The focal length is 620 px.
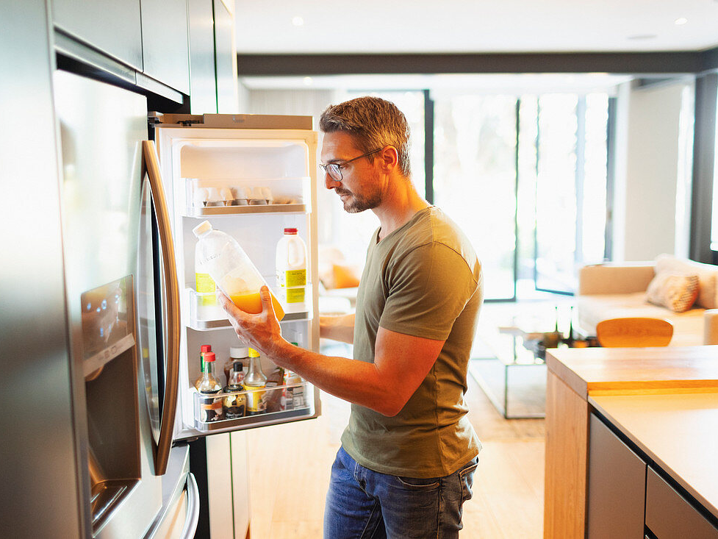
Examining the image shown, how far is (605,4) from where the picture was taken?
4270 mm

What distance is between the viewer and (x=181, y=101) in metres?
1.61

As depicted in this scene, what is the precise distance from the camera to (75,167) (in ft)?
2.99

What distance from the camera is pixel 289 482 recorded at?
10.2ft

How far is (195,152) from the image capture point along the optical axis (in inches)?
70.1

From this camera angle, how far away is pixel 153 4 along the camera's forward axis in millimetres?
1288

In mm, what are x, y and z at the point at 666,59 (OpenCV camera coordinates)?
(2929, -1992, 5909)

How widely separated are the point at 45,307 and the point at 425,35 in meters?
4.80

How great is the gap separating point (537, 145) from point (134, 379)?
23.4 ft

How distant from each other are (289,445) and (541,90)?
17.7 ft

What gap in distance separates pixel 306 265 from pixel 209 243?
305mm

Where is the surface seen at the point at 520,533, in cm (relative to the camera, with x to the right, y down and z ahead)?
(68, 111, 262)

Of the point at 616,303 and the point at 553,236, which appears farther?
the point at 553,236

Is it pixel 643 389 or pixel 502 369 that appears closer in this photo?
pixel 643 389

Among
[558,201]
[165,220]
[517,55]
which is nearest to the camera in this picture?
[165,220]

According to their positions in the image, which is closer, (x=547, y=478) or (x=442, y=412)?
(x=442, y=412)

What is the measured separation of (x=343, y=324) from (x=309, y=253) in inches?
9.3

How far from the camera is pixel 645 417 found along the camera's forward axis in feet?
5.17

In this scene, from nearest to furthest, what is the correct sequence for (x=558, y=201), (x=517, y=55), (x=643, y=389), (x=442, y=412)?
(x=442, y=412) < (x=643, y=389) < (x=517, y=55) < (x=558, y=201)

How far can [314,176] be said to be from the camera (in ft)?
5.60

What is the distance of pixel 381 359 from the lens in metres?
1.31

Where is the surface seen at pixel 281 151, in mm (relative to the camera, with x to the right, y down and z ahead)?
(-229, -351, 1846)

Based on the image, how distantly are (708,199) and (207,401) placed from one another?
5924 millimetres
